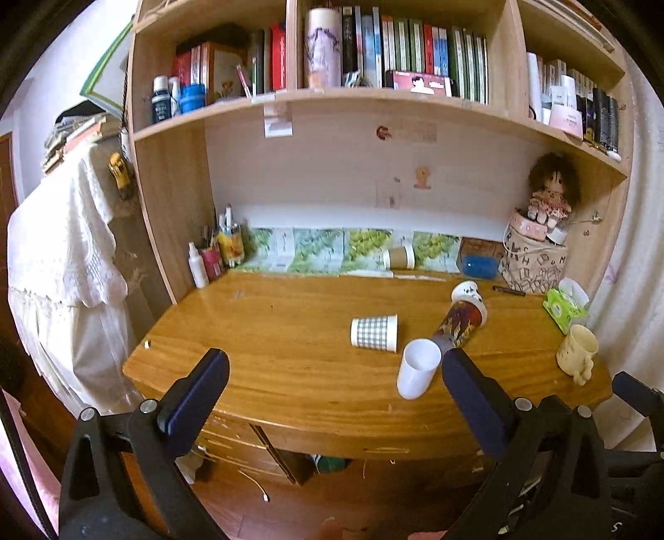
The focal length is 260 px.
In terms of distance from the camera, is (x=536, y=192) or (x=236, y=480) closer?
(x=536, y=192)

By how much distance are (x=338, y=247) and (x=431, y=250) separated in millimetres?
287

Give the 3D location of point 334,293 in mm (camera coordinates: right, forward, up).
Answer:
(5, 638, -41)

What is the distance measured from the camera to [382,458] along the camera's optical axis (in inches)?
15.87

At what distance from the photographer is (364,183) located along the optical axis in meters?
0.66

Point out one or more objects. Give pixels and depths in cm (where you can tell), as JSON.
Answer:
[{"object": "cream mug", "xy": [577, 348]}, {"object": "brown paper cup", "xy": [399, 256], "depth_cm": 69.5}, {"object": "tall printed cup", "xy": [460, 322], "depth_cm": 43.4}, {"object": "checked paper cup", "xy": [374, 332], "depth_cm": 44.3}, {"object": "white plastic cup", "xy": [418, 368], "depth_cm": 36.2}, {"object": "wooden desk", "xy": [266, 332], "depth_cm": 52.1}]

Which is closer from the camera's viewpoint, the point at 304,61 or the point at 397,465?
the point at 304,61

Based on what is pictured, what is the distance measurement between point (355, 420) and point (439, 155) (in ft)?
2.13

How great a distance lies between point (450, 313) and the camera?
0.46 m

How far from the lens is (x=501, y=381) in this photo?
0.38 metres

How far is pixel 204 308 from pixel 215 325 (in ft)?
0.27

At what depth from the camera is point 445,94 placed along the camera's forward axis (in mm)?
368

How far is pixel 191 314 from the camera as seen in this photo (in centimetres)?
56.6

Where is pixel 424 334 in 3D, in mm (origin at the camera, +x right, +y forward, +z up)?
(193, 505, -120)

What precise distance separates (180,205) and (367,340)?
0.58m

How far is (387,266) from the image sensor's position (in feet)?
2.33

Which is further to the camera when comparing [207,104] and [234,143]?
[234,143]

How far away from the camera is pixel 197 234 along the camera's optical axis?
0.67 meters
